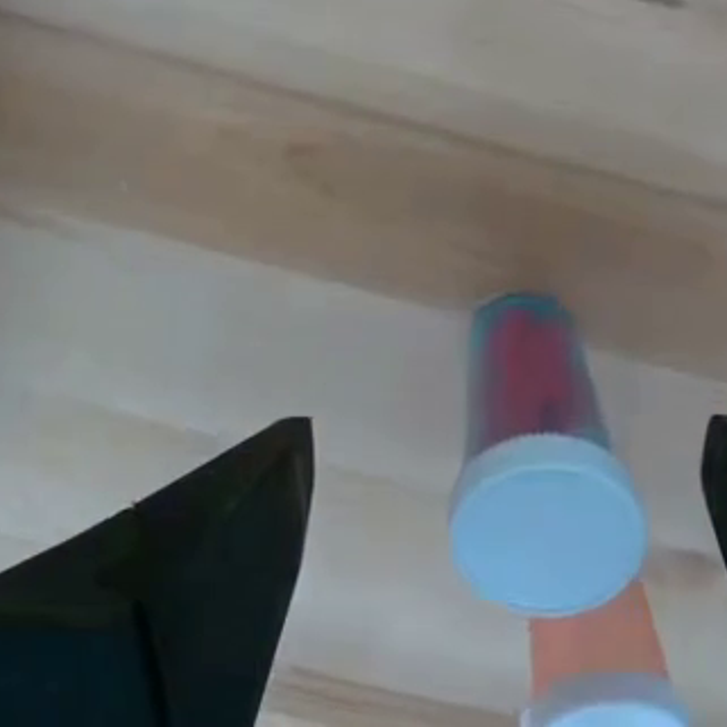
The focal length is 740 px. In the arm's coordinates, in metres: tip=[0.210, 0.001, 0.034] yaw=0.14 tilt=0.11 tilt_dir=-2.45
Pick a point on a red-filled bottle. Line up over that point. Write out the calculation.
Red-filled bottle: at (531, 433)
Where the gripper would land: (513, 447)
Gap right in the picture ≈ 0.003 m
Gap up in the picture ≈ 0.006 m
Picture right, in the arm's axes = (cos(yaw), sin(yaw)) = (cos(0.14), sin(0.14)) = (0.990, 0.140)
Picture up, in the arm's axes = (-sin(yaw), cos(yaw)) = (-0.140, 0.990)
Move = gap right × picture right + gap up × picture up = 0.003 × (0.990, 0.140) + 0.006 × (-0.140, 0.990) = (0.002, 0.006) m
Target = tip + move = (0.210, 0.001) + (0.002, 0.006) = (0.212, 0.007) m
Length of the move = √(0.002² + 0.006²) = 0.006 m
Lined up already (within 0.02 m)? 0.006 < 0.02, so yes
